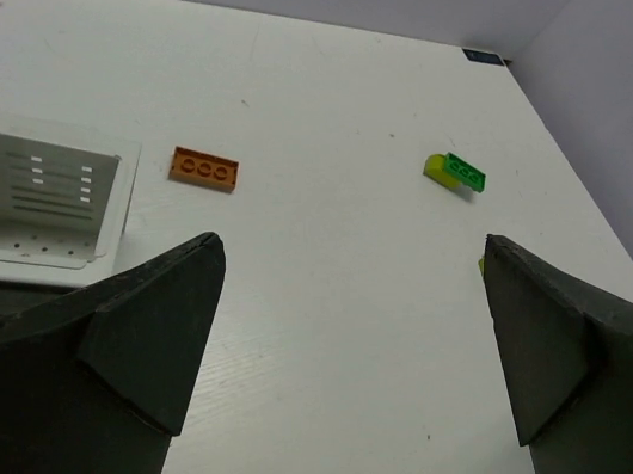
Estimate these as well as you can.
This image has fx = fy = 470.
Compared with the left side of the image, does the right side show less or more of the white container at (x=65, y=176)? less
If the orange brick at (x=198, y=168) were slid left in the camera's view with the gripper held still, would the two get closer? no
If the image were flipped top to bottom before planning, on which side, right or left, would the white container at (x=65, y=176) appear? left
